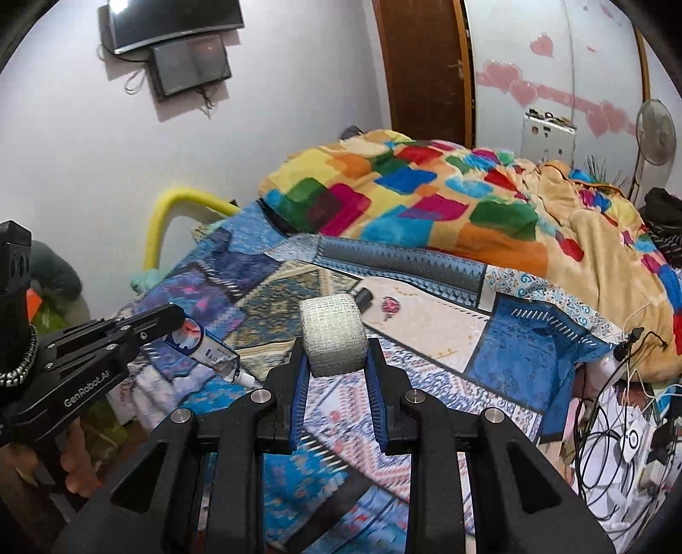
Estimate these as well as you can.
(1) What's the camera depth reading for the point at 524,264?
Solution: 0.36m
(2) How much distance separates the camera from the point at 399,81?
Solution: 2.00m
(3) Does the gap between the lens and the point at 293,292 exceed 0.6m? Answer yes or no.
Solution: No
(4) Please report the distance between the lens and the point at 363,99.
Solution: 2.03m
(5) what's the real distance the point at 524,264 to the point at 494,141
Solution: 1.68m
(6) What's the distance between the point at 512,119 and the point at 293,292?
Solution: 1.90m
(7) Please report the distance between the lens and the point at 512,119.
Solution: 1.24m
